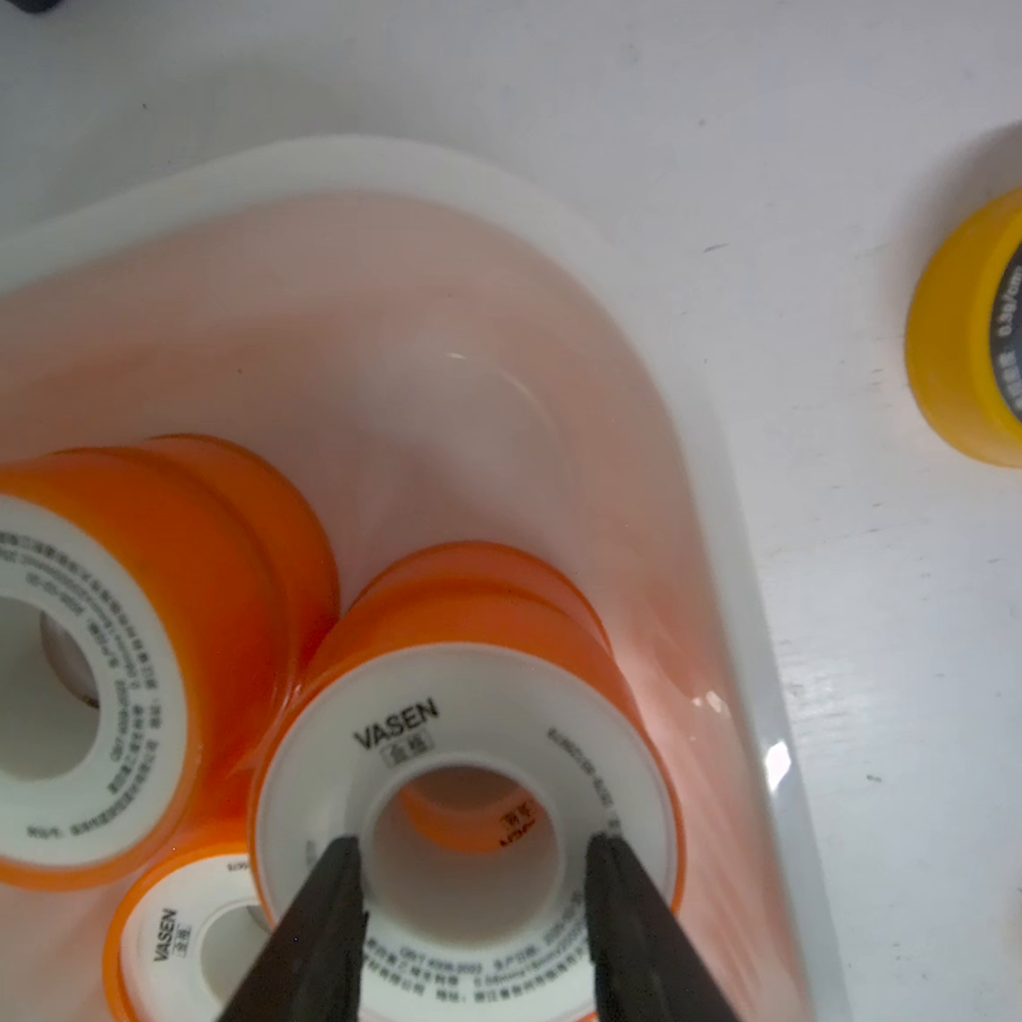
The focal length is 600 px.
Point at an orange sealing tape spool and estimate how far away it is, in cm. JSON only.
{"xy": [38, 587], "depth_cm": 9.5}
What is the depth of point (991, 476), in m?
0.134
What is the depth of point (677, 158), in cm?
12.7
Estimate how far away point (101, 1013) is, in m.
0.143
